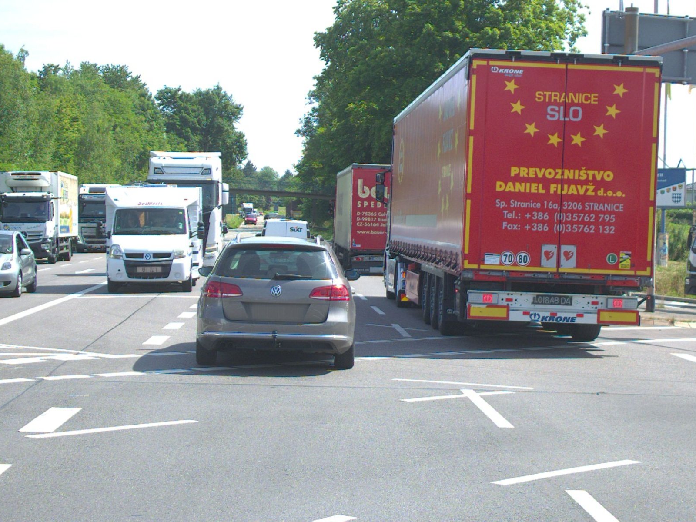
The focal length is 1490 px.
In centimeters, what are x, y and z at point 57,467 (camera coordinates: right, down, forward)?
(-184, 130, 942)

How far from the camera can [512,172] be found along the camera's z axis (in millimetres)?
19321

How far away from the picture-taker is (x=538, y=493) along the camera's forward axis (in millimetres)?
8983

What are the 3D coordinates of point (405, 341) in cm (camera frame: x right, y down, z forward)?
(81, 113, 2103)

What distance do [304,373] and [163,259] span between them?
19.1 metres

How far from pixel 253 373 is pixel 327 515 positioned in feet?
25.3

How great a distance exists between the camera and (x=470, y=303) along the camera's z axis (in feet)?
71.3

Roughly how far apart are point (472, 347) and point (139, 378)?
6469 millimetres

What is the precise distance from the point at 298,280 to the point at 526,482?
21.2 feet

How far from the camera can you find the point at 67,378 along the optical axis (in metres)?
14.7

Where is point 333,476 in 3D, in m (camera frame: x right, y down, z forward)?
(-0.09, 1.34, 9.34)

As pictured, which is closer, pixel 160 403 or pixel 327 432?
pixel 327 432

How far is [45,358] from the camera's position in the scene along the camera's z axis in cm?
1681

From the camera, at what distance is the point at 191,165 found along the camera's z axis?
48352 mm

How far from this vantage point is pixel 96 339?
19733mm

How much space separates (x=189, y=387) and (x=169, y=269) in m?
20.8

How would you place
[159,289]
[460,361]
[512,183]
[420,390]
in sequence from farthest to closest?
[159,289] > [512,183] > [460,361] > [420,390]

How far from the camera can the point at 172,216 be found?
40538mm

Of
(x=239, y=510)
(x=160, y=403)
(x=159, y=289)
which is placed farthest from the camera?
(x=159, y=289)

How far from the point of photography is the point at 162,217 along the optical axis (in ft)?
133

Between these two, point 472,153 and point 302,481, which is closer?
point 302,481

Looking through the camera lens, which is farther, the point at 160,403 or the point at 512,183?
the point at 512,183

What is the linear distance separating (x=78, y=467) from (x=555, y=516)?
3.06 meters
